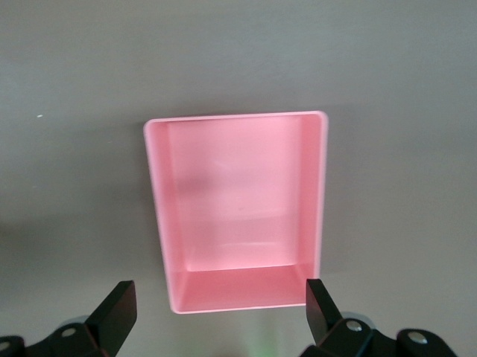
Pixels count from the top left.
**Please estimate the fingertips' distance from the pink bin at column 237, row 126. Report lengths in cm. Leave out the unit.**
34.6

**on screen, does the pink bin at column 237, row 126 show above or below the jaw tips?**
above

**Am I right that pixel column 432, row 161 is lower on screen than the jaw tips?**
no

